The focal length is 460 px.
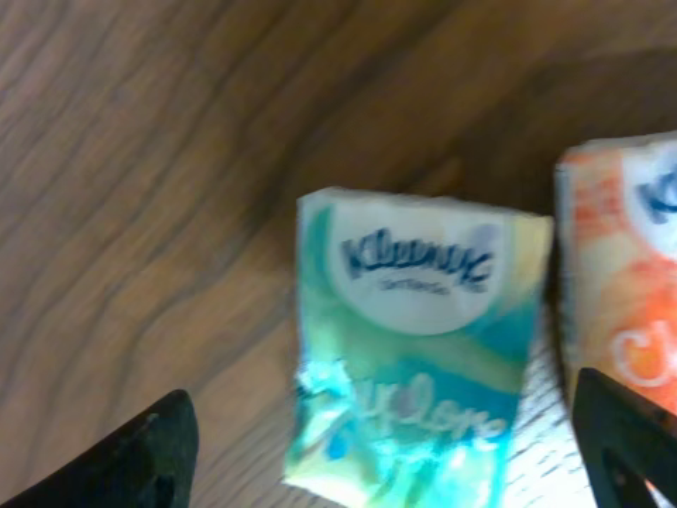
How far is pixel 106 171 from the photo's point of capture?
0.442 feet

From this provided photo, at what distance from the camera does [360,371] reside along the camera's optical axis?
0.10 meters

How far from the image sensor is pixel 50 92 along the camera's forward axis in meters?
0.13

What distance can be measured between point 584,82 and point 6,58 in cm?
15.6

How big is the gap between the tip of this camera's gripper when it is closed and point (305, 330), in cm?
2.4

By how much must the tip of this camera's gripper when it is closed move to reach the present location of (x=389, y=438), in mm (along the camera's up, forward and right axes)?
(-6, 4, 5)

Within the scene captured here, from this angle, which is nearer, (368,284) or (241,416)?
(368,284)

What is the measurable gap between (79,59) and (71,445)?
12.1cm

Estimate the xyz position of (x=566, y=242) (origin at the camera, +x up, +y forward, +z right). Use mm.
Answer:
(3, 97, 50)

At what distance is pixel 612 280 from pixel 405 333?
0.04 metres

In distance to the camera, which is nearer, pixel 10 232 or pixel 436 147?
pixel 436 147

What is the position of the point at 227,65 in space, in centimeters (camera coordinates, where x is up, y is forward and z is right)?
(4.9, 12.1, -2.9)

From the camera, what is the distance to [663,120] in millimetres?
100

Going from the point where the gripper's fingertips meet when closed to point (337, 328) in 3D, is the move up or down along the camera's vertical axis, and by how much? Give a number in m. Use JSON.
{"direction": "up", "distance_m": 0.018}

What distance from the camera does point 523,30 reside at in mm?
103

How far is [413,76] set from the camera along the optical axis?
0.364 ft

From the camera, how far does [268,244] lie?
128mm

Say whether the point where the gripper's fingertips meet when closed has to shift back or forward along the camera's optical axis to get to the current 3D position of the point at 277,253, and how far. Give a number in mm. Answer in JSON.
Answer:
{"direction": "forward", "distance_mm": 33}

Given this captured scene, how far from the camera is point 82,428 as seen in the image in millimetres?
155

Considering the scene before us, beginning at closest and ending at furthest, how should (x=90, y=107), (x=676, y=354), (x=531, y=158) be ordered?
(x=676, y=354) < (x=531, y=158) < (x=90, y=107)

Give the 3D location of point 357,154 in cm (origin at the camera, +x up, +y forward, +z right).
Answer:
(2.6, 11.8, 0.5)

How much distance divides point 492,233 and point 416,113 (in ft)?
0.14

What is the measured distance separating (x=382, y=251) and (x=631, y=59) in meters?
0.07

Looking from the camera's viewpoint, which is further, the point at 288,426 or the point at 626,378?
the point at 288,426

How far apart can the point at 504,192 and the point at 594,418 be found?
0.06 meters

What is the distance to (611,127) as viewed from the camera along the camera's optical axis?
103 millimetres

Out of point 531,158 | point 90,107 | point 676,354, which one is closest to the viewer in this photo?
point 676,354
